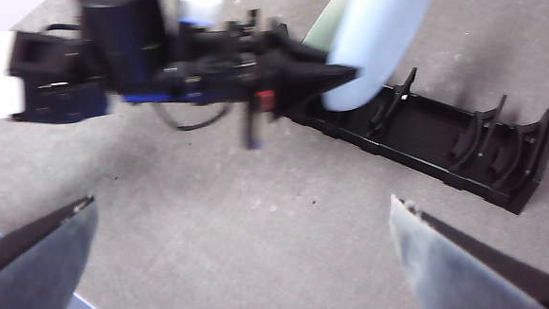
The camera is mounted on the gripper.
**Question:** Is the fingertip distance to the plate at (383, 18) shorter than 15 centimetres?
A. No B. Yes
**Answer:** A

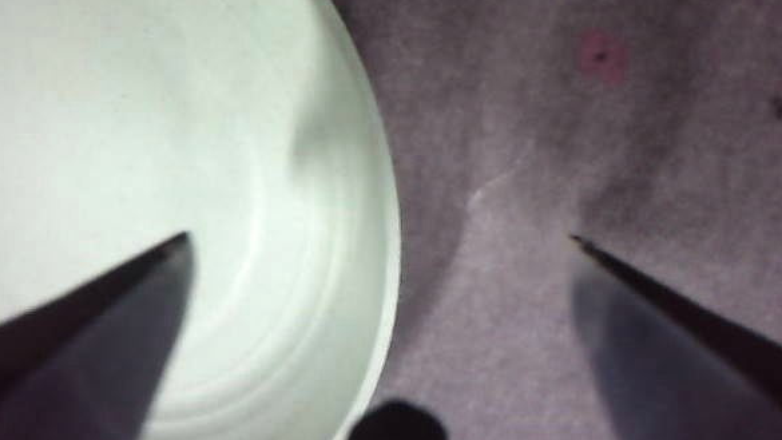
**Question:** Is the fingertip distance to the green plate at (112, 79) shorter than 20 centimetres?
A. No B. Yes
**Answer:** B

